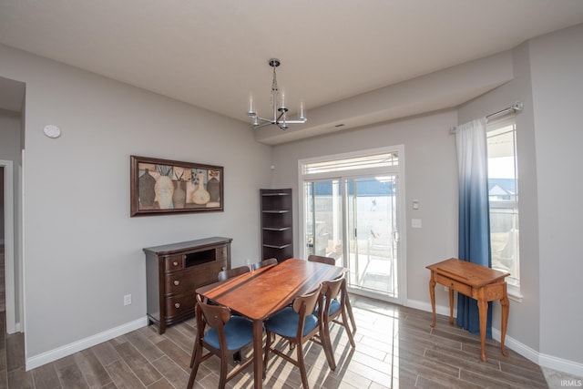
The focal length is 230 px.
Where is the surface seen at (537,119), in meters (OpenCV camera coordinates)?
(2.20, -0.67, 2.07)

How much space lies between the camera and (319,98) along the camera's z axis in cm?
329

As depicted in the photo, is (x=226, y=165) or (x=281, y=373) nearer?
(x=281, y=373)

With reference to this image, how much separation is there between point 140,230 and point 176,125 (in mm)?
1502

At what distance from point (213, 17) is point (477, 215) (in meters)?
3.18

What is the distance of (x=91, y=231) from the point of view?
2.50m

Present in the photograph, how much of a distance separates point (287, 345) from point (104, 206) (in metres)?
2.52

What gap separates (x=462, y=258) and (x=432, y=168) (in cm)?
115

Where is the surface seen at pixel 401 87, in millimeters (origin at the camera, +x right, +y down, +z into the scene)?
(1354, -1315, 2854)

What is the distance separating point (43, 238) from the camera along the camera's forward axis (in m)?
2.21

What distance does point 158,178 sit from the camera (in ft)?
9.81

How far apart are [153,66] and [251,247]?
3.10m

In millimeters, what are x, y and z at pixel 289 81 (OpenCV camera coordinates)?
(-27, -1359, 2783)

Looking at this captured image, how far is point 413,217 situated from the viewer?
3.23m

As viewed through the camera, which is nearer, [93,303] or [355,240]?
[93,303]

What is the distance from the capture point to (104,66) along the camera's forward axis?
243cm

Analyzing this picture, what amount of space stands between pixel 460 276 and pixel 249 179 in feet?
11.1

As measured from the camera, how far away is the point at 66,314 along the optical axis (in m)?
2.32

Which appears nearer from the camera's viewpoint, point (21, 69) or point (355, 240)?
point (21, 69)

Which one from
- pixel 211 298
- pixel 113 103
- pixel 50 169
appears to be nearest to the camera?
pixel 211 298

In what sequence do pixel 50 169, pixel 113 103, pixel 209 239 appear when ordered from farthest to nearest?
pixel 209 239 > pixel 113 103 > pixel 50 169

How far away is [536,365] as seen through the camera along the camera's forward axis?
2039 mm

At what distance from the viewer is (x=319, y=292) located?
6.15 ft
